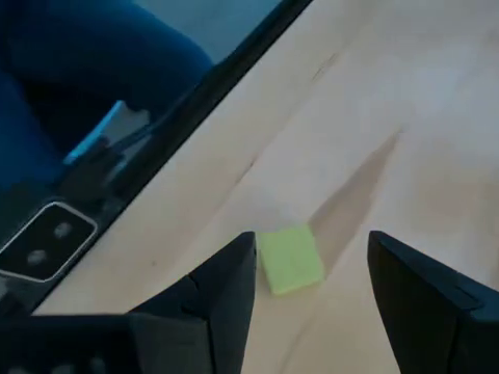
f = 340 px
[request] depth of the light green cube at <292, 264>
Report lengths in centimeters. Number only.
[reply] 17.8
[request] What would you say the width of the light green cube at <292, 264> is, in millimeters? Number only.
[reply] 30
